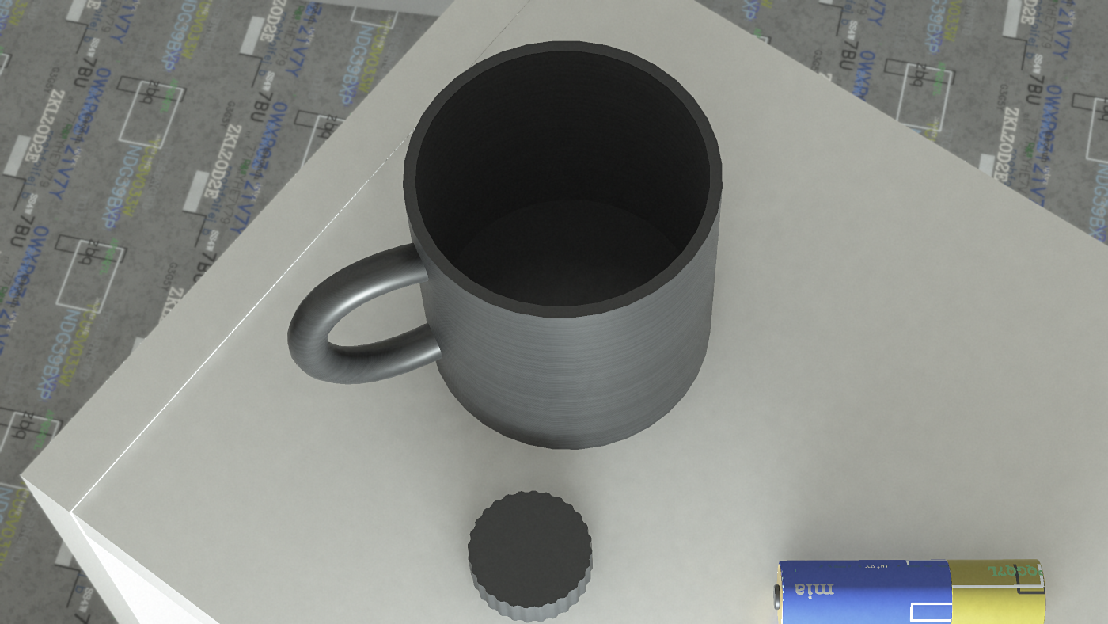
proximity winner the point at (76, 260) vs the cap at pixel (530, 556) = cap at pixel (530, 556)
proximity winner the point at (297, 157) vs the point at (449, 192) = point at (449, 192)
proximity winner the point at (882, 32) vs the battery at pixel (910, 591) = battery at pixel (910, 591)
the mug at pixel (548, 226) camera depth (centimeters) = 59.4
